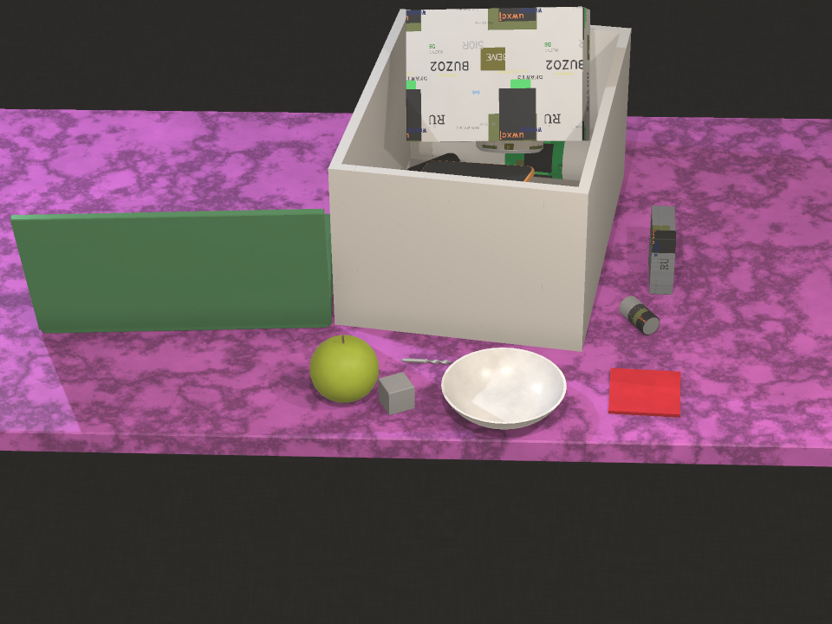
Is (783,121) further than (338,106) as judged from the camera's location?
No

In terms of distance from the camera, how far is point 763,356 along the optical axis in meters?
2.52

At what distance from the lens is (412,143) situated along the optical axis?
9.426ft

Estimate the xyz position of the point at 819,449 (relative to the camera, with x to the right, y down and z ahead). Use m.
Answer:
(0.449, 0.153, 2.384)

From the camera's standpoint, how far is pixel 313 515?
11.570ft

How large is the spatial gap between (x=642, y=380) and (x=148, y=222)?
1.950 ft

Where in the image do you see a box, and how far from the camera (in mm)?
[661, 250], 2587 mm

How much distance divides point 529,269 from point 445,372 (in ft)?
0.52

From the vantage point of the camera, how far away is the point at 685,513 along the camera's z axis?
3.52 m

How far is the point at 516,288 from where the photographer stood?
8.197 feet

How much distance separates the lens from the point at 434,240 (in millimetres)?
2483

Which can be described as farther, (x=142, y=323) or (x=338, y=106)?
(x=338, y=106)

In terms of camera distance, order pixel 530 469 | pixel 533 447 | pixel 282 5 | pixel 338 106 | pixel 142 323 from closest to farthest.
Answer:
pixel 533 447 < pixel 142 323 < pixel 530 469 < pixel 338 106 < pixel 282 5

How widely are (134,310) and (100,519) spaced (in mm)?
1058

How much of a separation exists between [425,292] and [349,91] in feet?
7.21

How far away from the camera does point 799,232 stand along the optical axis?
8.969ft

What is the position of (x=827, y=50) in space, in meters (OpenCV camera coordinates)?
(0.919, -0.584, 4.794)

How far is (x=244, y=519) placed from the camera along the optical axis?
352.0 cm

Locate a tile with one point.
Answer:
(645,393)
